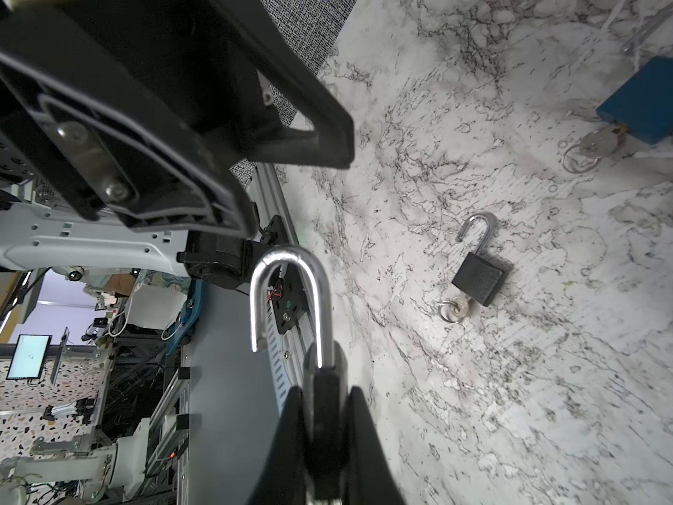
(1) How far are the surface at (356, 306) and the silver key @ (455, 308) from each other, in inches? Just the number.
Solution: 4.8
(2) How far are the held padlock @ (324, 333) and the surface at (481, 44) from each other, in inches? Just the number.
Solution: 12.5
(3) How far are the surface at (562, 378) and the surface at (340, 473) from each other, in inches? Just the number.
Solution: 7.0
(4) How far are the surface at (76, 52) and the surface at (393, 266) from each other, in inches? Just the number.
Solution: 10.5
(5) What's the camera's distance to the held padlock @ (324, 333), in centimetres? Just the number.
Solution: 7.3
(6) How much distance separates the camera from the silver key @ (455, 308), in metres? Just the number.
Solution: 0.232
